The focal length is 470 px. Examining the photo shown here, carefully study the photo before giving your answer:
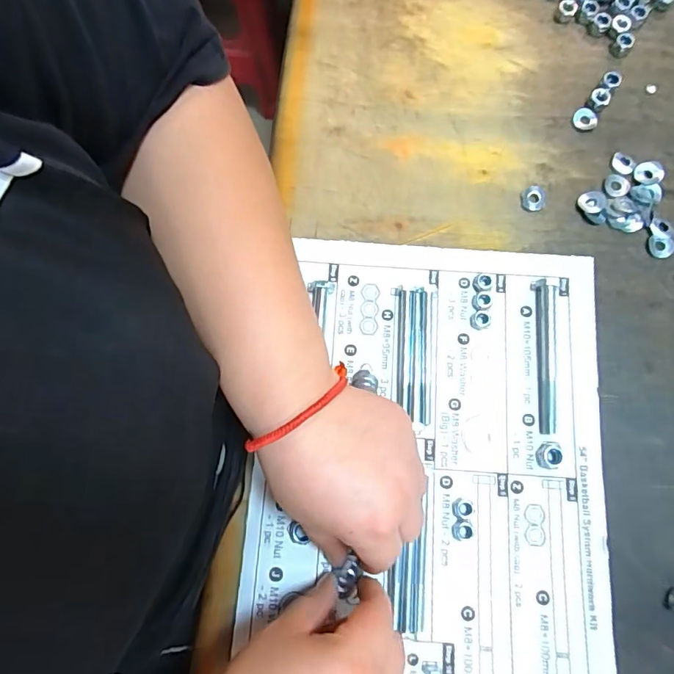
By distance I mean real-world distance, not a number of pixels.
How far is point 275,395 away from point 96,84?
0.16m

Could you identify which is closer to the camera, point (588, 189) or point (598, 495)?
point (598, 495)

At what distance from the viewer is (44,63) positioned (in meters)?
0.17

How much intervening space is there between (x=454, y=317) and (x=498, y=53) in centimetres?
25.0

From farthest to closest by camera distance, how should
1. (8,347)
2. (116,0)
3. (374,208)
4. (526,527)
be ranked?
1. (374,208)
2. (526,527)
3. (116,0)
4. (8,347)

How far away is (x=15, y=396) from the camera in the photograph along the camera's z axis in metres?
0.15

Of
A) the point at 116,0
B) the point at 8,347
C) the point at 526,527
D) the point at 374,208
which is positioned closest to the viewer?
the point at 8,347

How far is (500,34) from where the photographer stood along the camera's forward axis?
41.8 centimetres

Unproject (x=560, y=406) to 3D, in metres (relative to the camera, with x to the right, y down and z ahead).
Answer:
(0.159, 0.049, 0.335)

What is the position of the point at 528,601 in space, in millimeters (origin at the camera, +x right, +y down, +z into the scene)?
(125, 172, 305)

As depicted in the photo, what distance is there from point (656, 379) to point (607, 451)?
0.07 m

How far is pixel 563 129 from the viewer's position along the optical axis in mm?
398

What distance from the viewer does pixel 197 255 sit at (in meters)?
0.24

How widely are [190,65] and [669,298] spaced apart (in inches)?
14.45

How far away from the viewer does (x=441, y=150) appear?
394 millimetres

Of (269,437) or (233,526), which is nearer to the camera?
(269,437)

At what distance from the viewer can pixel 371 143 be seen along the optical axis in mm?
396

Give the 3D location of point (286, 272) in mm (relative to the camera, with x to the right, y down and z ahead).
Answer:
(-28, -36, 266)

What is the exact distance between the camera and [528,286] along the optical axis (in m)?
0.35

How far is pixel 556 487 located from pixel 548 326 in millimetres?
113

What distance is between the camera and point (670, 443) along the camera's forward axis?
0.33m

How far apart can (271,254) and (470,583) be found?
0.25m

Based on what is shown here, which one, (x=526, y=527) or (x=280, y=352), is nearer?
(x=280, y=352)
